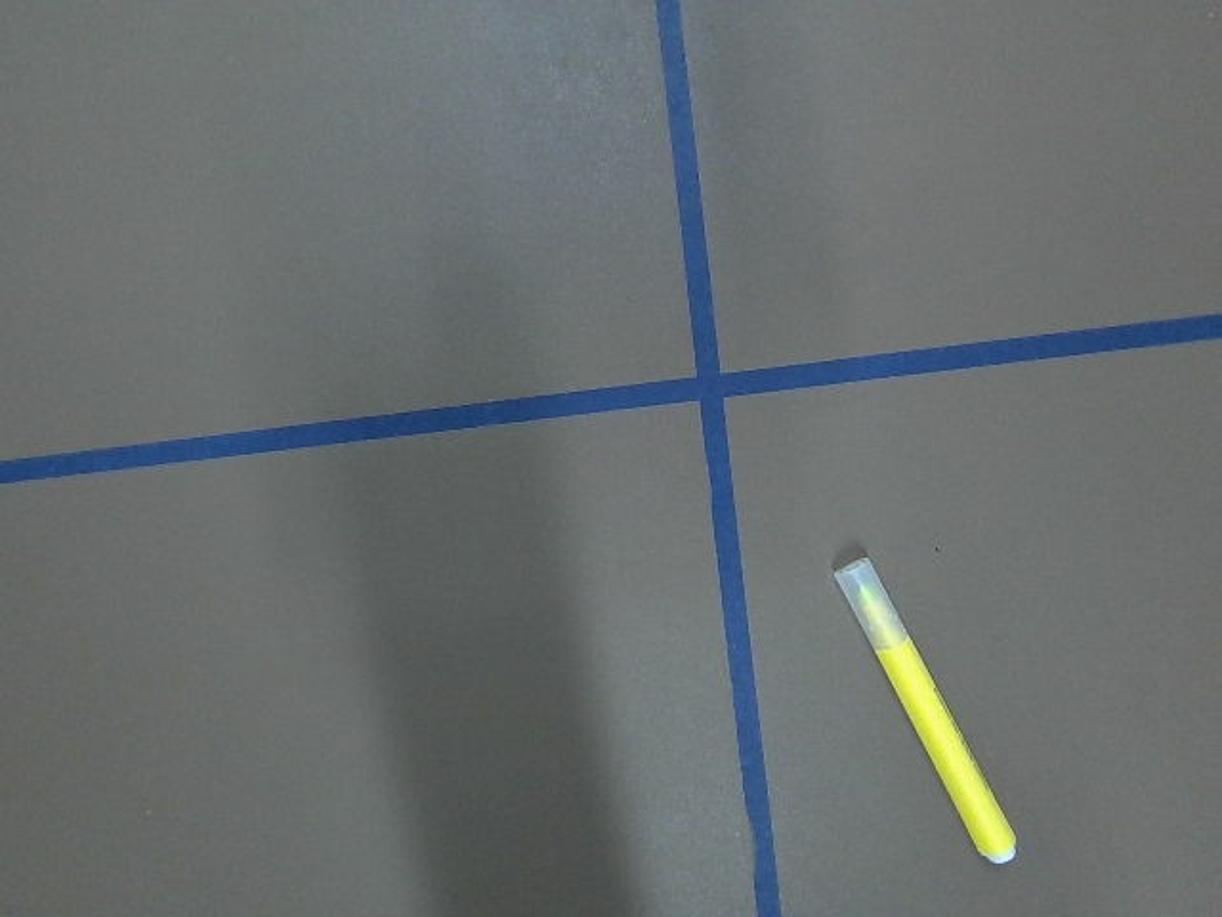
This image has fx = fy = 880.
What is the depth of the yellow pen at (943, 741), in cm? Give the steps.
Real span ≈ 13.7 cm
Edges: (851, 565), (1006, 863)
Span in pixels = √((1006 - 851)² + (863 - 565)²) = 336 px
Depth = focal length × real span / span in pixels = 880 × 13.7 / 336 = 35.9 cm
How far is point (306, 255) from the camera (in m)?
0.383
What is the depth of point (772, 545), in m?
0.373
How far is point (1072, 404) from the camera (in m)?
0.366
